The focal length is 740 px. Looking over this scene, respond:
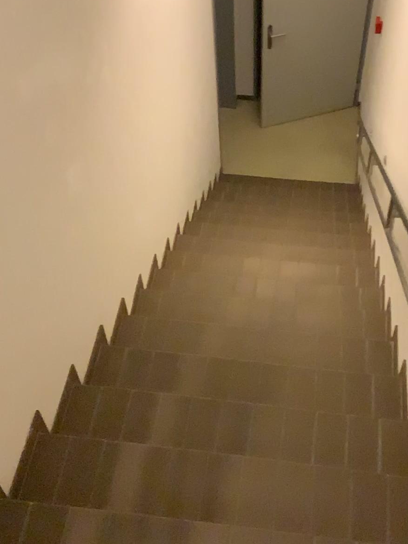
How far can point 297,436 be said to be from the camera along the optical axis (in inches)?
94.4

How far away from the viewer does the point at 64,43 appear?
2195 millimetres

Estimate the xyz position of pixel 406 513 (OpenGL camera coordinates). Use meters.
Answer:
(0.57, -0.68, -2.06)

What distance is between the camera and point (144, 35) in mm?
3211

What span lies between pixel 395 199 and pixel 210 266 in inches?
43.4

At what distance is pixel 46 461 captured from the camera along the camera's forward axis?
85.1 inches

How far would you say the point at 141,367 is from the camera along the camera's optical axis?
280cm

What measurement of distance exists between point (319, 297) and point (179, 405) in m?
1.20

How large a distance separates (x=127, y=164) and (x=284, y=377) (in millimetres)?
1102

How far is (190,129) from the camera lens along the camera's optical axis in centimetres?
465

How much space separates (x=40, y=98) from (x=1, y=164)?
1.00ft

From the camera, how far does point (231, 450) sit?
2301 mm

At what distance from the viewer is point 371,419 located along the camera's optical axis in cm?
253

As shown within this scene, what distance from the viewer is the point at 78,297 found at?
257 cm

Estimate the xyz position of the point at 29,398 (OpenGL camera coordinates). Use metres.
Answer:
(-0.51, -0.37, -2.19)

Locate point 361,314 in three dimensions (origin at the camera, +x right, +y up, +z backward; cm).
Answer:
(72, -20, -336)
